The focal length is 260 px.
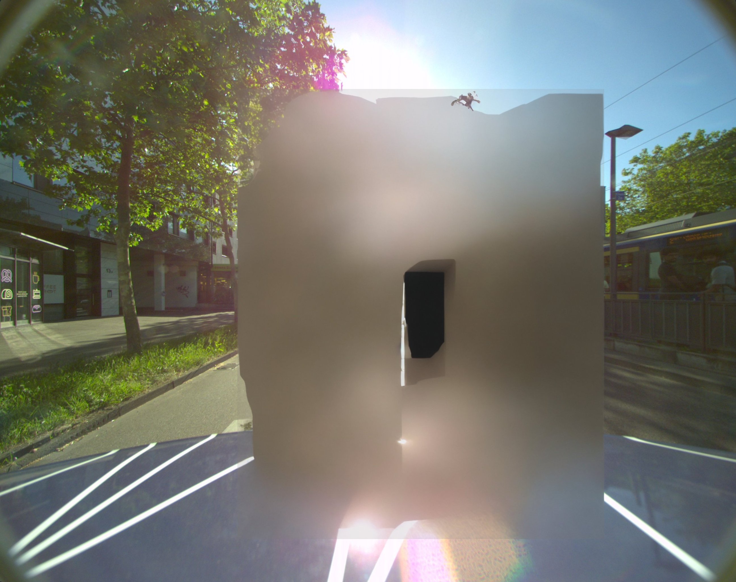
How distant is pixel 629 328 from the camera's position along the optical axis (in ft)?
16.9

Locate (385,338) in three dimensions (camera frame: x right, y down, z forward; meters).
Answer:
(0.54, 1.53, 8.82)

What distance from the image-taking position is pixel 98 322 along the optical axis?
12873 mm

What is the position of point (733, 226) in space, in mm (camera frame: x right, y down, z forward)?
(8885, -1641, 6300)

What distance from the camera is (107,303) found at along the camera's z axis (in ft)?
48.5

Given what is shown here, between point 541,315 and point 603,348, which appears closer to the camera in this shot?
point 603,348

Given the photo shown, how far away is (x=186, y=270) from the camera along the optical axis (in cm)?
2320

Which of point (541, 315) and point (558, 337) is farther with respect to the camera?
point (541, 315)

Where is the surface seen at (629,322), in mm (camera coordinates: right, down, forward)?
(5186, 563, 5153)

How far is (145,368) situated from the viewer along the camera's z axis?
5.04 m

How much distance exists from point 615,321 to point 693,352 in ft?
4.20

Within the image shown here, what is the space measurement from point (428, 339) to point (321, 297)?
22.2m

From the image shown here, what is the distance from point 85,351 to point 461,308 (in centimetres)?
1402

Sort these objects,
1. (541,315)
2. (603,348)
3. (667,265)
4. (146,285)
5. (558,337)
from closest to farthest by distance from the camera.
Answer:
(667,265) < (603,348) < (558,337) < (541,315) < (146,285)

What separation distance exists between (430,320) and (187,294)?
71.5 feet

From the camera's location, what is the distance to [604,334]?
18.5 ft

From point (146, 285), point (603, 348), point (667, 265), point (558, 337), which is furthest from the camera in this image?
point (146, 285)

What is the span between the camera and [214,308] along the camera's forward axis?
2311 cm

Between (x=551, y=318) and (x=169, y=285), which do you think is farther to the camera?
(x=169, y=285)

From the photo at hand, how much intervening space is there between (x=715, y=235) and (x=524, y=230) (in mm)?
18140

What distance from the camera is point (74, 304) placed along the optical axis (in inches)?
521

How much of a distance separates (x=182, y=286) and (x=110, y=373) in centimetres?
2254

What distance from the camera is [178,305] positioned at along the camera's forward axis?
76.1 ft
